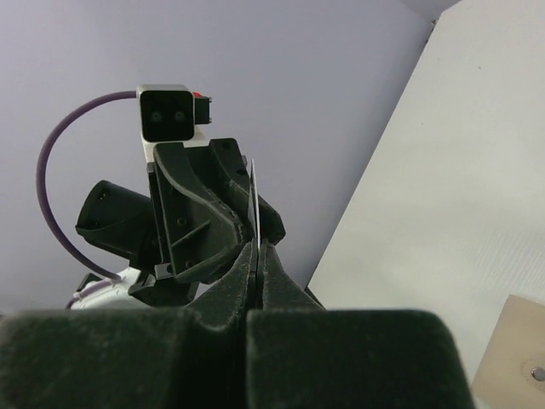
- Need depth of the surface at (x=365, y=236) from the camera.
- 64.6 centimeters
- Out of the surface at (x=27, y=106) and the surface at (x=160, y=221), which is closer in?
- the surface at (x=160, y=221)
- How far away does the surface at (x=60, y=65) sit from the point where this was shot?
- 67.5 centimeters
